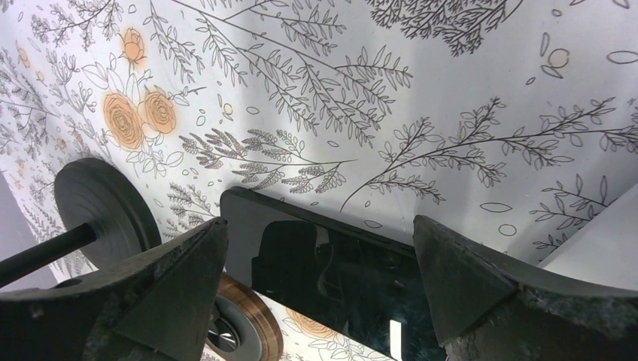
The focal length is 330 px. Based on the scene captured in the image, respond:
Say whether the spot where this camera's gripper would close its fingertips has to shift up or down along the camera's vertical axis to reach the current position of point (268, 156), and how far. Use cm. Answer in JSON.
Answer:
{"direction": "up", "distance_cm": 3.4}

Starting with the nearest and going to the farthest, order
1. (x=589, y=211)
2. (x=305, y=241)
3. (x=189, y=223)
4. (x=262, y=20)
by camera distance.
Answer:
(x=589, y=211)
(x=262, y=20)
(x=305, y=241)
(x=189, y=223)

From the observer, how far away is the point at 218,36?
0.16 metres

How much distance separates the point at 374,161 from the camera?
0.15 metres

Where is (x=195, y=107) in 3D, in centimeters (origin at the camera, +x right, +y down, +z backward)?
(-7.3, -4.4, -18.6)

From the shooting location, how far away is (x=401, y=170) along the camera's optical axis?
0.15 m

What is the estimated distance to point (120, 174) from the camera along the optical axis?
0.25 metres

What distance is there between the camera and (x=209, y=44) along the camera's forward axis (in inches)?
6.52

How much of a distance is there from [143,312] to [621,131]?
15.3cm

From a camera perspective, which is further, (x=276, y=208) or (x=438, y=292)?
(x=276, y=208)

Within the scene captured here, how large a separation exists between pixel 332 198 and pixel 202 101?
9.2 cm

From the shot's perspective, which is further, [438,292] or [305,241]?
[305,241]

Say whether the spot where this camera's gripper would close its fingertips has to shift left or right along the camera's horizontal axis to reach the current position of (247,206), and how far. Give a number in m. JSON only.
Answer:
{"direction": "left", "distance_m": 0.042}

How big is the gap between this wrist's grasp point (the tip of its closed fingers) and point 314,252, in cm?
3.4

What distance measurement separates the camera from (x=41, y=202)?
337 mm

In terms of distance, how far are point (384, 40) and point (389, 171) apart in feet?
0.18

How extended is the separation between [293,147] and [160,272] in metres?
0.10

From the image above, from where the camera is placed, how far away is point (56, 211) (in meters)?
0.33

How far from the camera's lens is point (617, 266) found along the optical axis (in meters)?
0.12

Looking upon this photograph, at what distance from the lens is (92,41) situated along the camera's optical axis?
20.4 cm

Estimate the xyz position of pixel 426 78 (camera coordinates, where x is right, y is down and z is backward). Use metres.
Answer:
(0.041, -0.041, -0.126)

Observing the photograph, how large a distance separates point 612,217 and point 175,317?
0.15 meters

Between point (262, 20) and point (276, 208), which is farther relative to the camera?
point (276, 208)

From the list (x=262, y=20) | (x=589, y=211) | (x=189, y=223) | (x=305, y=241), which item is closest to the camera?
(x=589, y=211)

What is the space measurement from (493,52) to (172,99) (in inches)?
6.64

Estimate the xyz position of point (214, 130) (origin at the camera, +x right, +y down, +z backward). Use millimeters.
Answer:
(-62, -31, -186)

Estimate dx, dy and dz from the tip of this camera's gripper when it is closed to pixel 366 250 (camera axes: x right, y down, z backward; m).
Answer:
(0.023, 0.015, -0.013)
